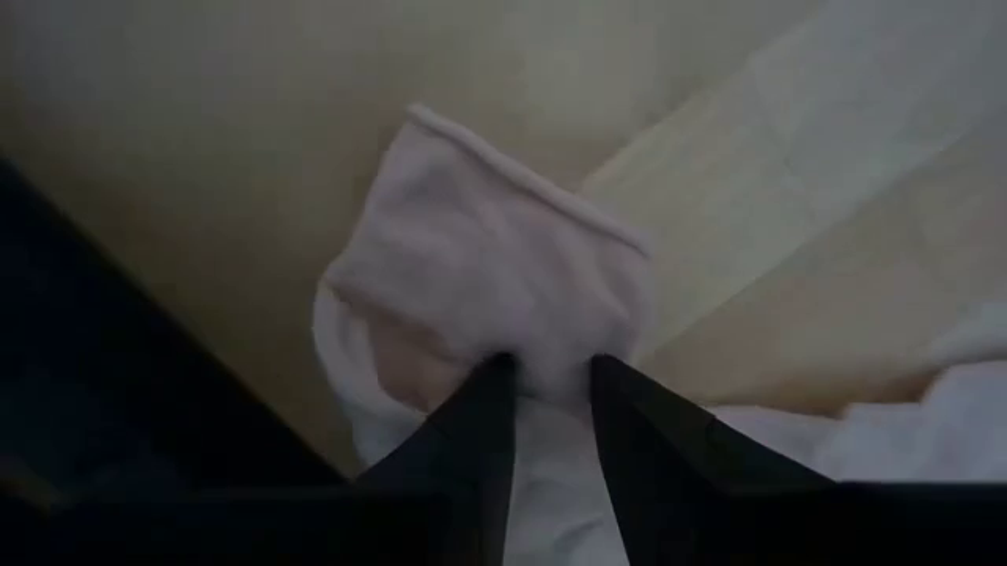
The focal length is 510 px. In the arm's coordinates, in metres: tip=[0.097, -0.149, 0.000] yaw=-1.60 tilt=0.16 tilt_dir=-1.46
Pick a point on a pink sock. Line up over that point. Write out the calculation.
Pink sock: pixel (548, 378)
Where the gripper would land: (554, 378)
Offset right in the picture ≈ -0.001 m
Offset up in the picture ≈ 0.001 m
Picture right, in the arm's axes = (cos(yaw), sin(yaw)) = (cos(-1.60), sin(-1.60)) = (-0.029, -1.000)
Picture up, in the arm's axes = (-sin(yaw), cos(yaw)) = (1.000, -0.029)
Move = offset right × picture right + offset up × picture up = -0.001 × (-0.029, -1.000) + 0.001 × (1.000, -0.029) = (0.001, 0.001) m
Goal = tip + move = (0.097, -0.149) + (0.001, 0.001) = (0.098, -0.148) m
Distance to move = √(0.001² + 0.001²) = 0.001 m
Already lined up (within 0.02 m)? 0.001 < 0.02, so yes
